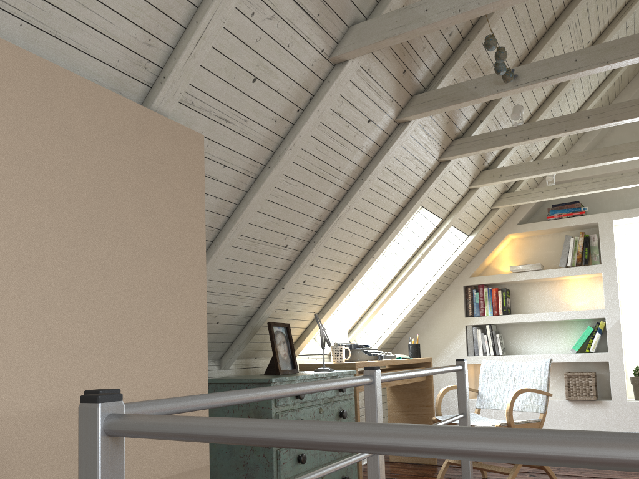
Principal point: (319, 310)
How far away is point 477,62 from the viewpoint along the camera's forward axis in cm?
252

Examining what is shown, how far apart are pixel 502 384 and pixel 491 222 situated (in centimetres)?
134

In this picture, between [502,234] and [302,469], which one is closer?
[302,469]

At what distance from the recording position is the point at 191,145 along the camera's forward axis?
1639 mm

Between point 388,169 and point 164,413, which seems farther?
point 388,169

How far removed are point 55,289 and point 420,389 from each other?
3.35 metres

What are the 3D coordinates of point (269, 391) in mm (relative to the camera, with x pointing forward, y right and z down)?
(938, -85, 138)

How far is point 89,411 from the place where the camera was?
0.55 m

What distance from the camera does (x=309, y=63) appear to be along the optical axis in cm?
185

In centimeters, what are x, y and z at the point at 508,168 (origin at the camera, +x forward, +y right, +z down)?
(333, 115, -87)

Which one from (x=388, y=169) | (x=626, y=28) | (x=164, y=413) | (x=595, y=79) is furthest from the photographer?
(x=595, y=79)

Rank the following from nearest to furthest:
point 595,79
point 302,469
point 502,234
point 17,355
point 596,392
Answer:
point 17,355 < point 302,469 < point 595,79 < point 596,392 < point 502,234

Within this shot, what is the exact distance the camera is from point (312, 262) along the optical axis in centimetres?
283

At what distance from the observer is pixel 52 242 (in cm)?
122

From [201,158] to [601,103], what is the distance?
11.4ft

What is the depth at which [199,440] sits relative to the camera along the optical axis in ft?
1.60

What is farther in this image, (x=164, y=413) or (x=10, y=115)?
(x=10, y=115)

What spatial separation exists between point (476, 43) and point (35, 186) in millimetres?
1930

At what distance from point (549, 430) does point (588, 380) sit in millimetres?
4146

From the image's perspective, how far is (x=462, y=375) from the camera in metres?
1.97

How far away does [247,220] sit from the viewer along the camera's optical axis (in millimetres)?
2164

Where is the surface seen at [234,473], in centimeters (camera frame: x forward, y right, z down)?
(241, -37, 72)

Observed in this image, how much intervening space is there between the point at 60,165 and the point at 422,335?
3821 millimetres
